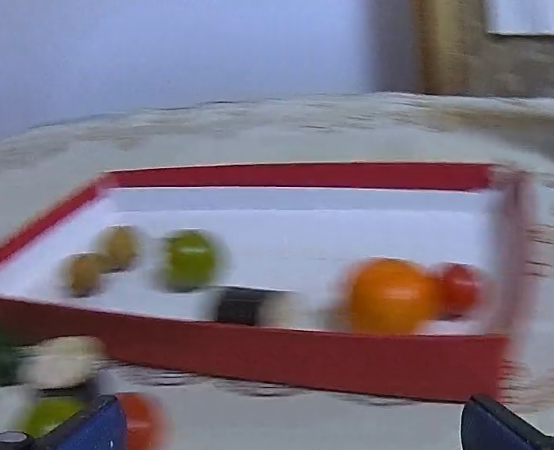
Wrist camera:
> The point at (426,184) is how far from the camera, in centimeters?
about 37.4 centimeters
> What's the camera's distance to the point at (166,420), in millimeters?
about 234 millimeters
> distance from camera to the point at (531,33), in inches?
about 34.2 inches
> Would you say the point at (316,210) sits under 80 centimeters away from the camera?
yep
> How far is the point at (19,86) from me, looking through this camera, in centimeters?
about 113.0 centimeters
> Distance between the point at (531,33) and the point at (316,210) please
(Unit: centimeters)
about 68.5 centimeters
